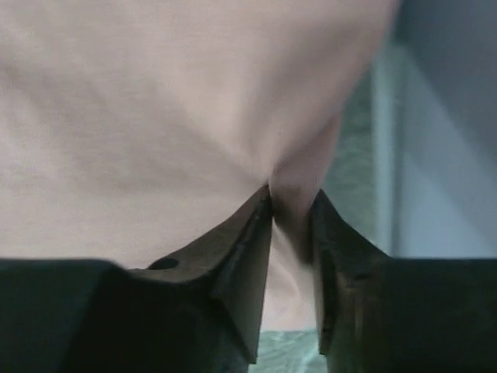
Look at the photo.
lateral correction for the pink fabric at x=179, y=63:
left
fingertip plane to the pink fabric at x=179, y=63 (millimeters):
28
